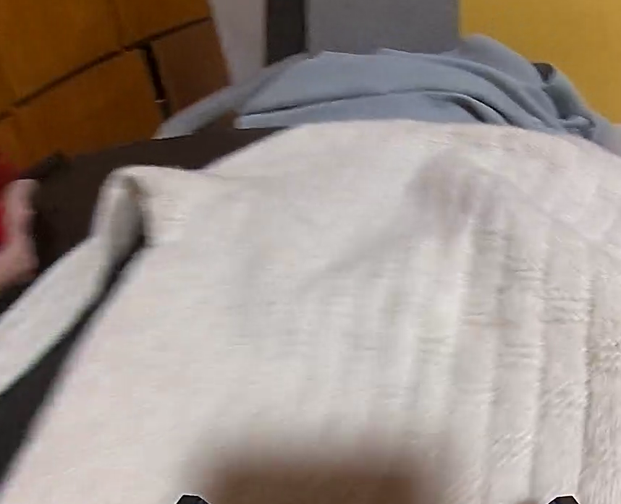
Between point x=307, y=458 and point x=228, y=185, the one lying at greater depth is point x=228, y=185.
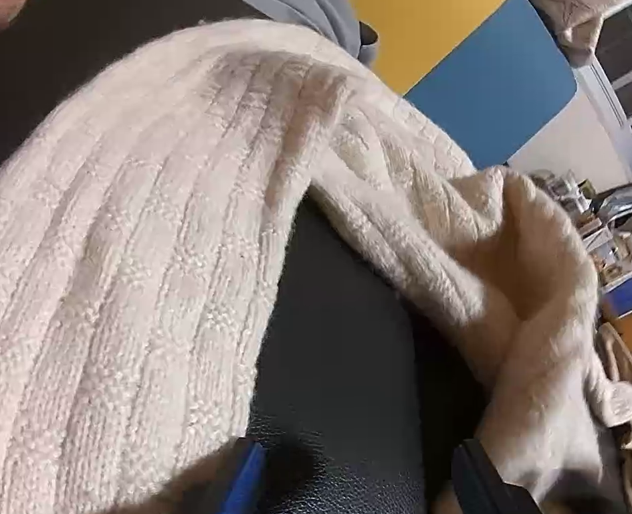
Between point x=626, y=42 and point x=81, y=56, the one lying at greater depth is point x=626, y=42.
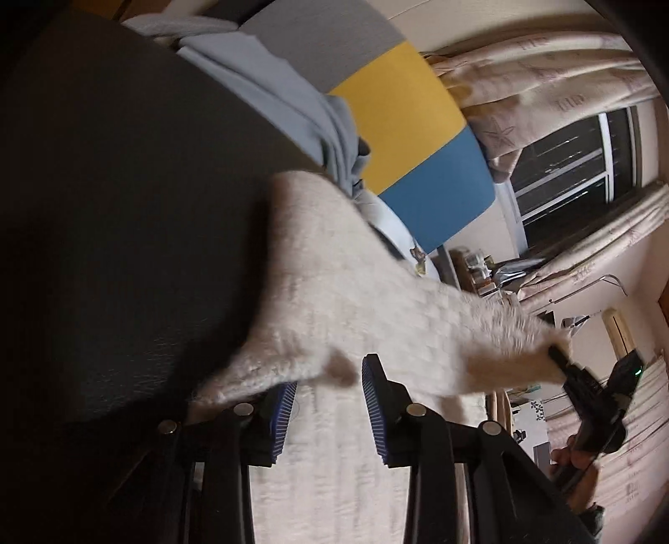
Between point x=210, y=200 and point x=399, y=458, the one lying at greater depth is point x=210, y=200.
